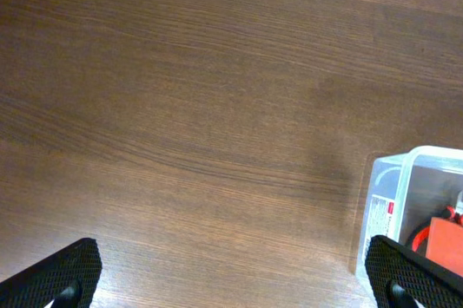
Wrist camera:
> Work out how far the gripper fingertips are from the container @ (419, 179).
0.359 meters
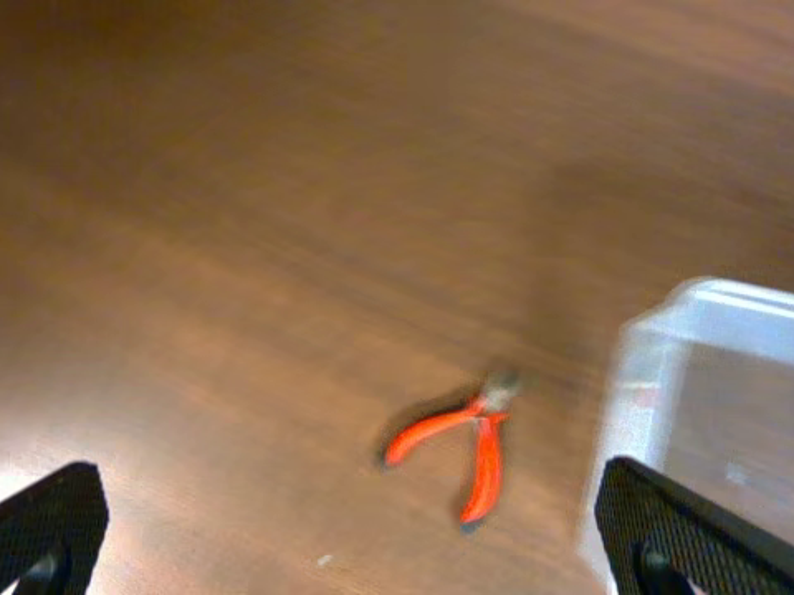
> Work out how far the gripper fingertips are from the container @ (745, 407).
0.370 meters
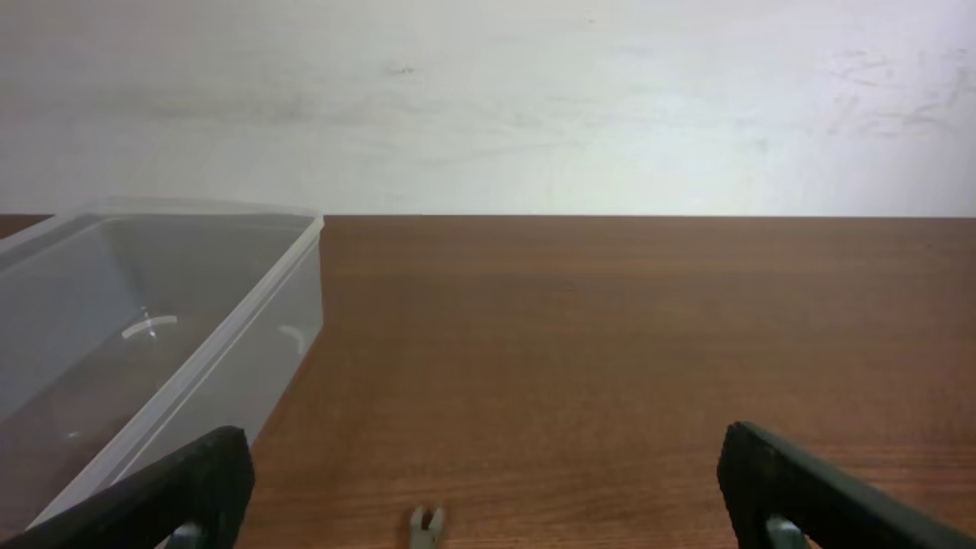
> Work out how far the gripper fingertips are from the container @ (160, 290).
0.425 meters
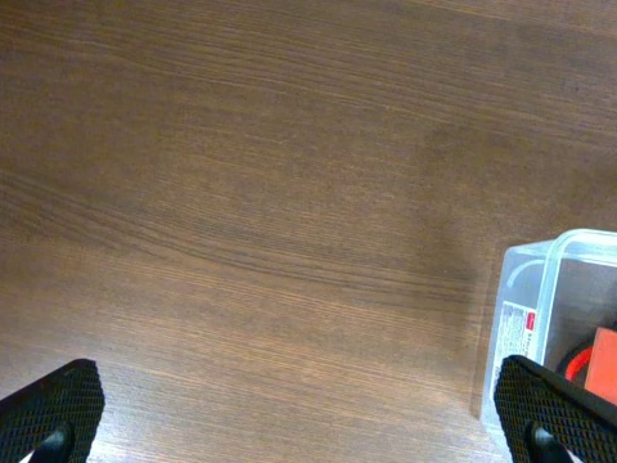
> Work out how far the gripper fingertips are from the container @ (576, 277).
0.362 meters
